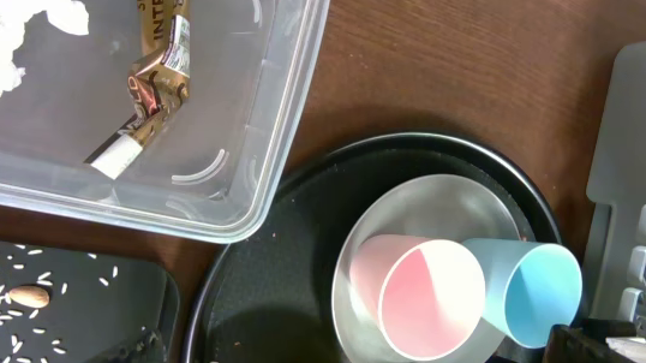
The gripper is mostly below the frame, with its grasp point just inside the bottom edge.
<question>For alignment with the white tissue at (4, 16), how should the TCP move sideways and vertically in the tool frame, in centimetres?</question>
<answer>left: 17.4 cm / up: 7.4 cm</answer>
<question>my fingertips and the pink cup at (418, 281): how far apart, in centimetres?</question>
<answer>16.9 cm</answer>
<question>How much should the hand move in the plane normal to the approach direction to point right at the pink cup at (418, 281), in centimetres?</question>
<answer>right: 4.0 cm / down: 8.4 cm</answer>
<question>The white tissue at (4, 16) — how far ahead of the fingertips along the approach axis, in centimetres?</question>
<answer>14.2 cm</answer>
